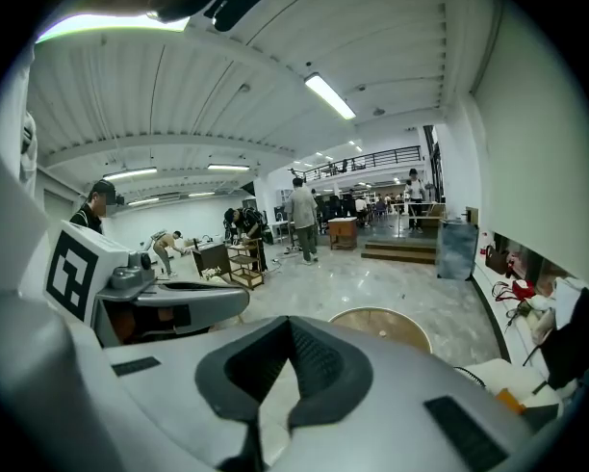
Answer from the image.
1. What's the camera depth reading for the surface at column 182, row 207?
Approximately 4.40 meters.
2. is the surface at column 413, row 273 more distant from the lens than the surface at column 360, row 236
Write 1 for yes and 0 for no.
0
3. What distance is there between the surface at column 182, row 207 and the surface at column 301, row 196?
Approximately 4.57 meters.
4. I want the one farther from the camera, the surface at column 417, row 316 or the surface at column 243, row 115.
The surface at column 243, row 115.
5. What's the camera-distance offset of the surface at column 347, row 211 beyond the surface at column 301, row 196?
Approximately 1.52 meters.
